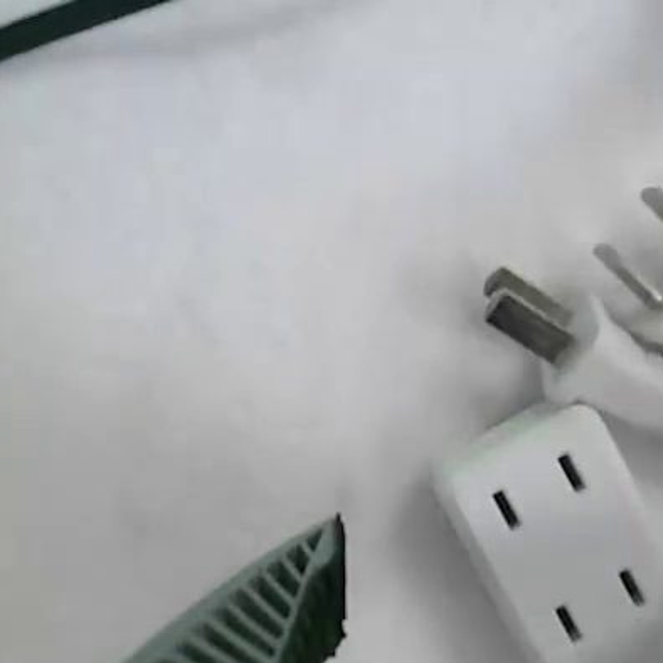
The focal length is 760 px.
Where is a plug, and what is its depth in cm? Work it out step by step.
Position in the image: (541, 500)
Edge pixels: (500, 608), (646, 528)
Span in the image = √((646 - 500)² + (608 - 528)²) = 166 px
True span ≈ 2.9 cm
Depth = focal length · true span / span in the image = 760 · 2.9 / 166 = 13.3 cm
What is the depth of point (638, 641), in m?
0.133
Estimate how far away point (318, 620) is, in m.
0.108
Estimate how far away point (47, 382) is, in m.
0.142
